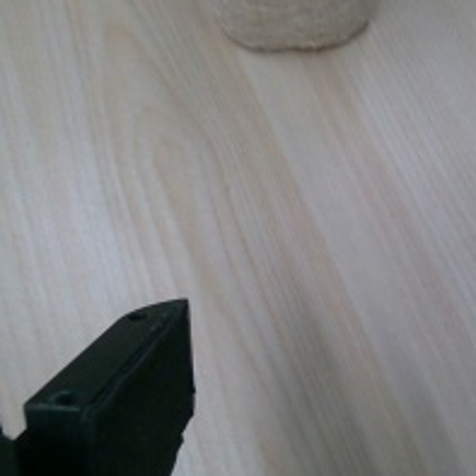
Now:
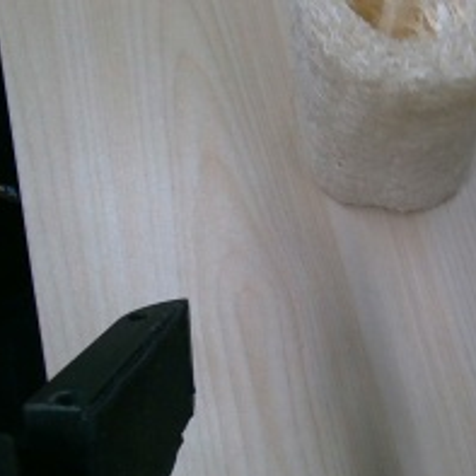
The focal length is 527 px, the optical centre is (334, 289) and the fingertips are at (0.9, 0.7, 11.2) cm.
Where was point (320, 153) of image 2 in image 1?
[223, 2]
